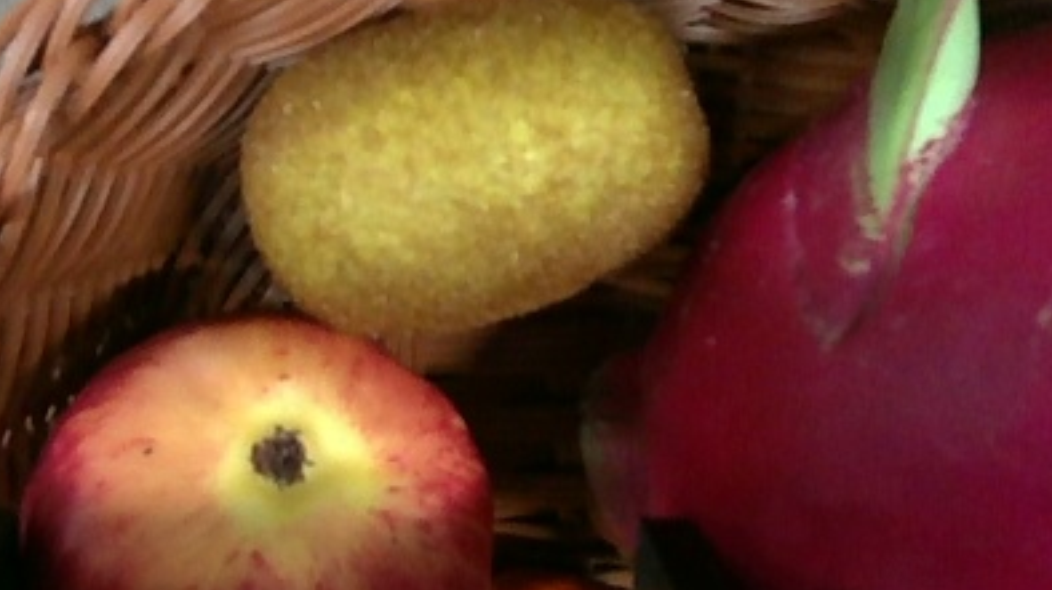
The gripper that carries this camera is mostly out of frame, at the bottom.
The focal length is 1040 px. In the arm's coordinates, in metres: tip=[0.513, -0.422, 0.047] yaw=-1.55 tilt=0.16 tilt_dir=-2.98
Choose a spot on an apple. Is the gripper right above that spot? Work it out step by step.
Apple: pixel (260, 551)
Where the gripper would land: (333, 576)
Error right in the image: about -0.008 m
Error up in the image: about 0.022 m
Image right, in the arm's axes = (cos(yaw), sin(yaw)) = (cos(-1.55), sin(-1.55)) = (0.021, -1.000)
Image up, in the arm's axes = (-sin(yaw), cos(yaw)) = (1.000, 0.021)
Move = error right * image right + error up * image up = -0.008 * (0.021, -1.000) + 0.022 * (1.000, 0.021) = (0.022, 0.008) m
Goal = tip + move = (0.513, -0.422) + (0.022, 0.008) = (0.535, -0.414) m
Distance to move = sqrt(0.022^2 + 0.008^2) = 0.023 m
Lined up (within 0.02 m)? 0.023 >= 0.02, so no
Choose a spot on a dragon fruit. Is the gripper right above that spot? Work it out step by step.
Dragon fruit: pixel (994, 388)
Where the gripper would land: (333, 576)
Error right in the image: about 0.070 m
Error up in the image: about 0.055 m
Image right, in the arm's axes = (cos(yaw), sin(yaw)) = (cos(-1.55), sin(-1.55)) = (0.021, -1.000)
Image up, in the arm's axes = (-sin(yaw), cos(yaw)) = (1.000, 0.021)
Move = error right * image right + error up * image up = 0.070 * (0.021, -1.000) + 0.055 * (1.000, 0.021) = (0.056, -0.069) m
Goal = tip + move = (0.513, -0.422) + (0.056, -0.069) = (0.569, -0.491) m
Distance to move = sqrt(0.056^2 + (-0.069)^2) = 0.089 m
Lined up (within 0.02 m)? 0.089 >= 0.02, so no
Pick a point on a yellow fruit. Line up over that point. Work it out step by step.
Yellow fruit: pixel (468, 161)
Where the gripper would land: (333, 576)
Error right in the image: about 0.020 m
Error up in the image: about 0.072 m
Image right, in the arm's axes = (cos(yaw), sin(yaw)) = (cos(-1.55), sin(-1.55)) = (0.021, -1.000)
Image up, in the arm's axes = (-sin(yaw), cos(yaw)) = (1.000, 0.021)
Move = error right * image right + error up * image up = 0.020 * (0.021, -1.000) + 0.072 * (1.000, 0.021) = (0.072, -0.018) m
Goal = tip + move = (0.513, -0.422) + (0.072, -0.018) = (0.585, -0.440) m
Distance to move = sqrt(0.072^2 + (-0.018)^2) = 0.074 m
Already lined up (within 0.02 m)? 0.074 >= 0.02, so no
